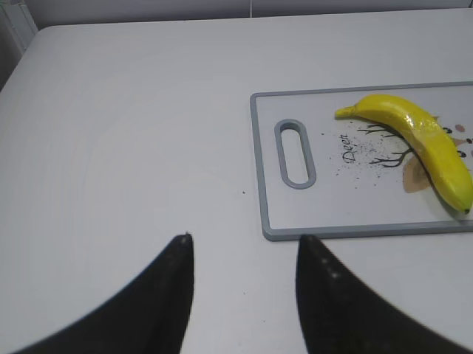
> Would the right arm have the shorter reach to the banana, if arms stood at the photo's left and right edges?
A: no B: yes
B
> Cropping away the half of the image without the banana, which half would be kept, left or right?
A: left B: right
B
